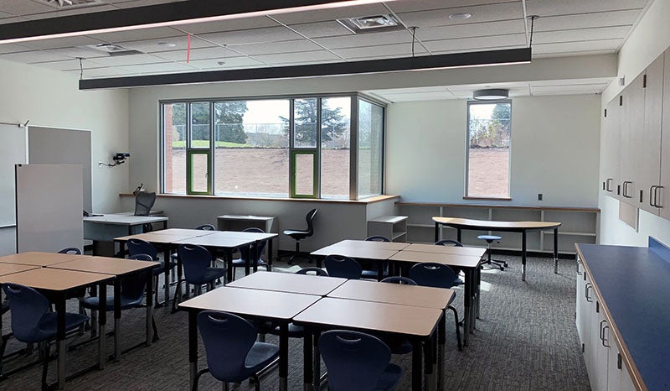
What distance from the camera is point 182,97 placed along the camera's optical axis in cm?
989

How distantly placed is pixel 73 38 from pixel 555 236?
7.29 m

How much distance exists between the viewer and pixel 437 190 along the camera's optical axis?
391 inches

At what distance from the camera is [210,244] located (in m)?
5.87

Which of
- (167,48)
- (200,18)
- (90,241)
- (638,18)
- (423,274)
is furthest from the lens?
(90,241)

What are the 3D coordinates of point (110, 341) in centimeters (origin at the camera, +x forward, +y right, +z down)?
(475, -208, 136)

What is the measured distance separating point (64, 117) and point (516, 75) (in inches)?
291

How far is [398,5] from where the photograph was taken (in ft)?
16.4

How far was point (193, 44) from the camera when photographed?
6723 millimetres

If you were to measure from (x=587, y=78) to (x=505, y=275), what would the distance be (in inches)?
121

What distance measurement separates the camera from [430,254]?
17.1 ft

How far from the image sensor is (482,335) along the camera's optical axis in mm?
5031

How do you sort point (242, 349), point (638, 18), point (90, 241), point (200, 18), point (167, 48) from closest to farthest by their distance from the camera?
point (242, 349)
point (200, 18)
point (638, 18)
point (167, 48)
point (90, 241)

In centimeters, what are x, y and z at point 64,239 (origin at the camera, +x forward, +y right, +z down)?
(694, -367, 60)

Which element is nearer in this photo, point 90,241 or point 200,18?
point 200,18

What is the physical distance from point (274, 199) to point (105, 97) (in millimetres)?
3776

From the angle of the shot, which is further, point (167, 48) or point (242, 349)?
point (167, 48)

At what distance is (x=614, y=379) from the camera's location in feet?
8.44

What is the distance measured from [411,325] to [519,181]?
7226mm

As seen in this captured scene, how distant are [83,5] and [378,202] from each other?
5563mm

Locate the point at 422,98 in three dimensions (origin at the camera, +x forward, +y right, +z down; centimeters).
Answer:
(962, 165, -182)

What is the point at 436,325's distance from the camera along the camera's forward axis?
296cm

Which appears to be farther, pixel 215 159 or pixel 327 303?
pixel 215 159
